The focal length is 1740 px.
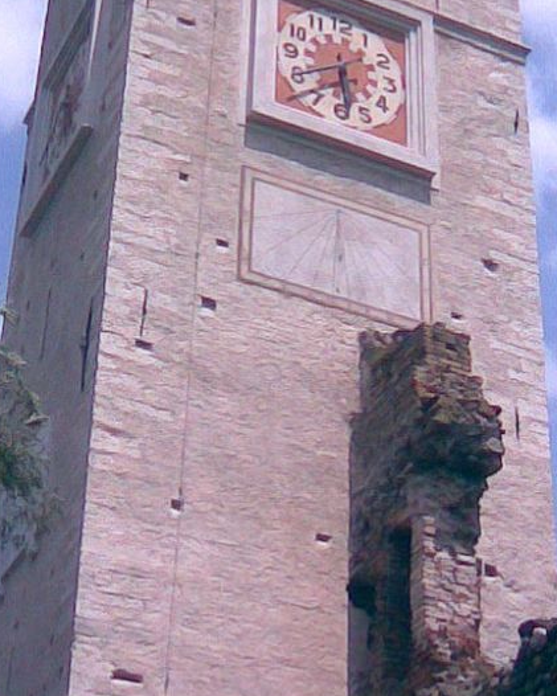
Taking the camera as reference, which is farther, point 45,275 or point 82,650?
point 45,275

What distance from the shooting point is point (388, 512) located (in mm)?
16775

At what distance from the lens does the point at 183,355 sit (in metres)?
17.6

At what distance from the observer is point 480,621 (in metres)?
16.6

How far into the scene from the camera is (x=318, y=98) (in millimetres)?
20371

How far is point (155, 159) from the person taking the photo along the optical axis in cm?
1898

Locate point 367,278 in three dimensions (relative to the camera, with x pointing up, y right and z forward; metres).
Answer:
(0.77, 0.98, 19.21)

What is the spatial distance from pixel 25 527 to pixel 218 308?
2.98 m

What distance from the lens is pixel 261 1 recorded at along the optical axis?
68.4 ft

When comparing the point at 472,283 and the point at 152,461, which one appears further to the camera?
the point at 472,283

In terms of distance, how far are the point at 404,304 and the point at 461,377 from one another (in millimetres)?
2246

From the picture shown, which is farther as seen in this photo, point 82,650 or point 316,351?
point 316,351

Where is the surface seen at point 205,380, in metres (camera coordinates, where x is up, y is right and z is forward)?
(-0.33, -0.73, 17.58)

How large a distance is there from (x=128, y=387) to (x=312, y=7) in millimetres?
6498

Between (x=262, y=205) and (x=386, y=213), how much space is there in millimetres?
1588

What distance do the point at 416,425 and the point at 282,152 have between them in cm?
436

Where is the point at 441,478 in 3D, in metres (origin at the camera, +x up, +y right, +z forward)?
(-1.23, 1.54, 16.44)

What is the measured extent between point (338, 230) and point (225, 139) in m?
1.62

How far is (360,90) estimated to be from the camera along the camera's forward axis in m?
20.8

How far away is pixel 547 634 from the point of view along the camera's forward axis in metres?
12.1

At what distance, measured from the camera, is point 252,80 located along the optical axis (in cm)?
2005
